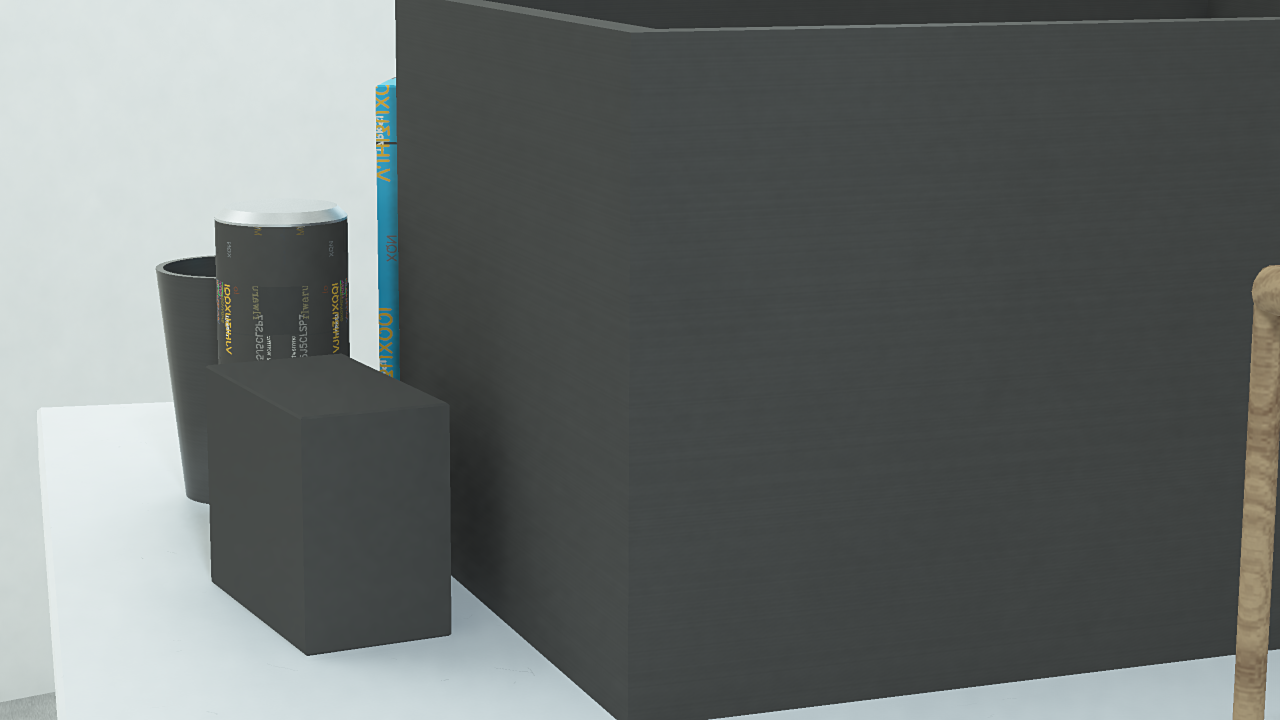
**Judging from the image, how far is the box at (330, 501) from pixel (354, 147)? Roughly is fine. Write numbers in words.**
Two hundred seventy-four centimetres.

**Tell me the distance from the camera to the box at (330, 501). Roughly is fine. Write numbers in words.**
Eighty-eight centimetres.

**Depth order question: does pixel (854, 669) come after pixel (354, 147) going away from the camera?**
No.

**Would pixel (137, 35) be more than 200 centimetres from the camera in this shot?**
Yes.

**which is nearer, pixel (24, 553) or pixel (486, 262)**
Pixel (486, 262).

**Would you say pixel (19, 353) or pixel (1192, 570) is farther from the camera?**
Pixel (19, 353).

